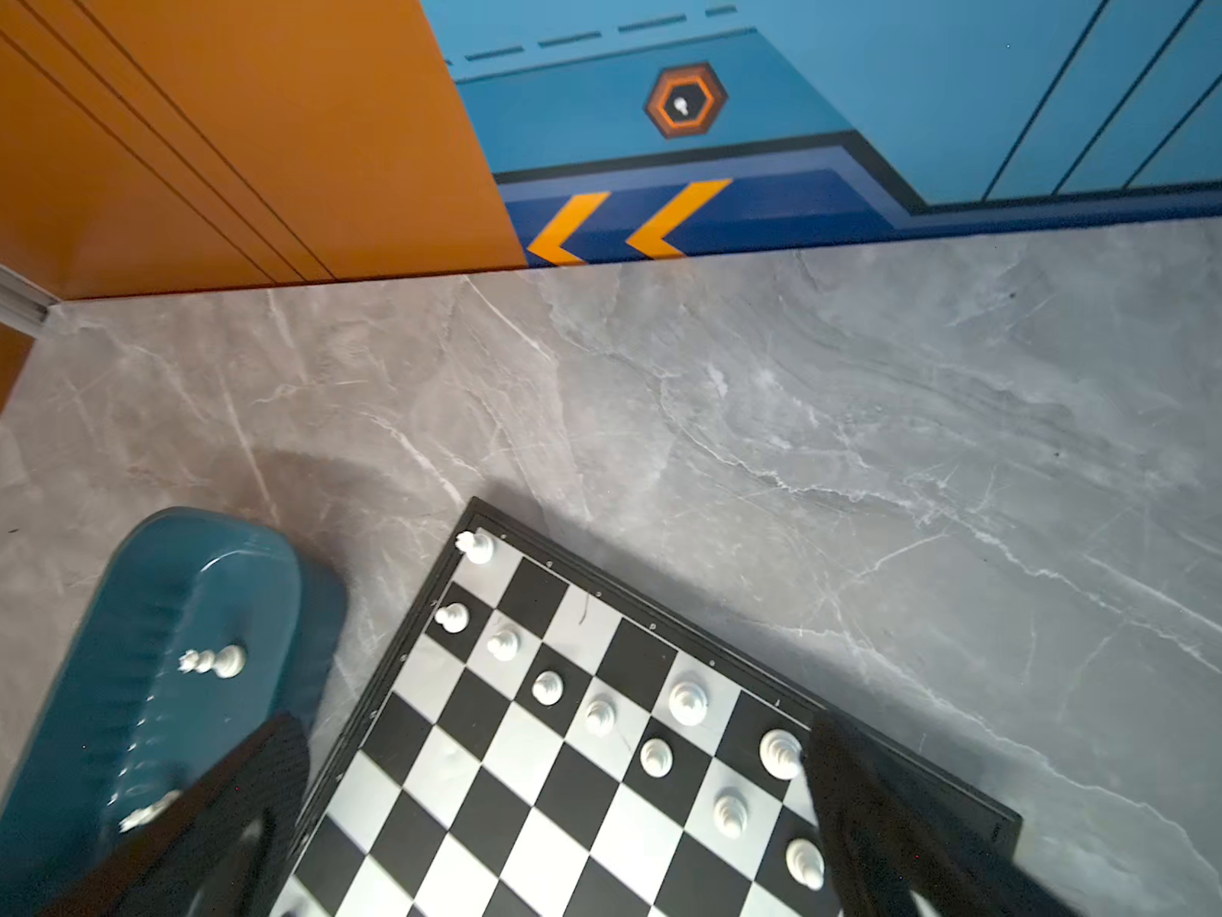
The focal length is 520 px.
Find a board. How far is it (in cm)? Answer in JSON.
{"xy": [471, 807], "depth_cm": 28.7}
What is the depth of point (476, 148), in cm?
35.2
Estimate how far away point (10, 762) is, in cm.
39.9
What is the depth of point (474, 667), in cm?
31.2
